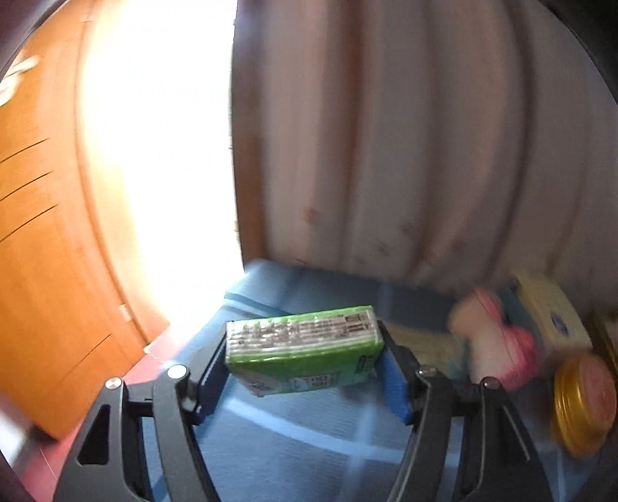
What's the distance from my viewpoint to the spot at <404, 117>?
16.6 cm
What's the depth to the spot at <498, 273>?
22.4 cm
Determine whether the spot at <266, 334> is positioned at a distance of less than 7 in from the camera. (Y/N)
Y
